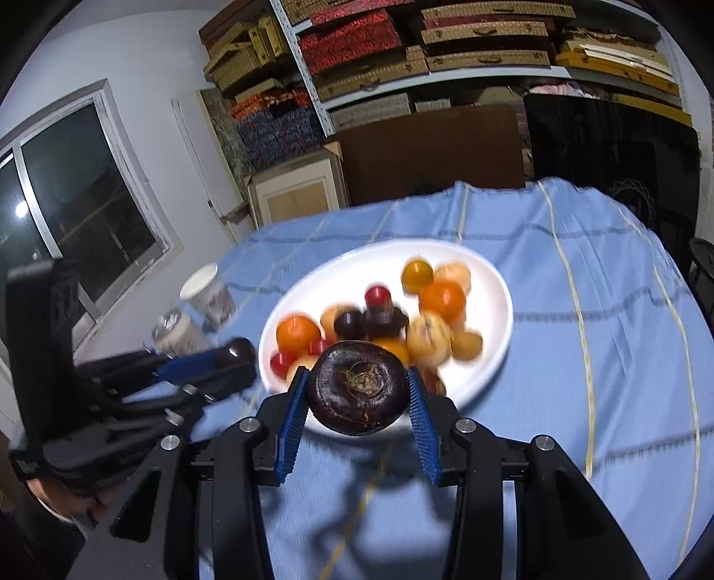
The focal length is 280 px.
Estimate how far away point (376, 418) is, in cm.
9.9
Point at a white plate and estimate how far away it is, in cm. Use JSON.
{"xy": [346, 276], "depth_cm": 35.8}
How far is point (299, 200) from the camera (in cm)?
135.3
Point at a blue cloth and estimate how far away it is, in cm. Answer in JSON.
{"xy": [355, 512], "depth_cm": 15.8}
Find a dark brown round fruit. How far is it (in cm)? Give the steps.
Position in the image: (358, 385)
Endpoints: (307, 388), (408, 388)
Apparent size = 408 - 307 = 101 px
True size ~ 4.1 cm
Distance = focal length * true size / apparent size = 280 * 4.1 / 101 = 11.4 cm
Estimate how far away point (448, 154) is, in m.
1.009
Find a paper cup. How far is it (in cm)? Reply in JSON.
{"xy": [204, 291], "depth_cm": 34.4}
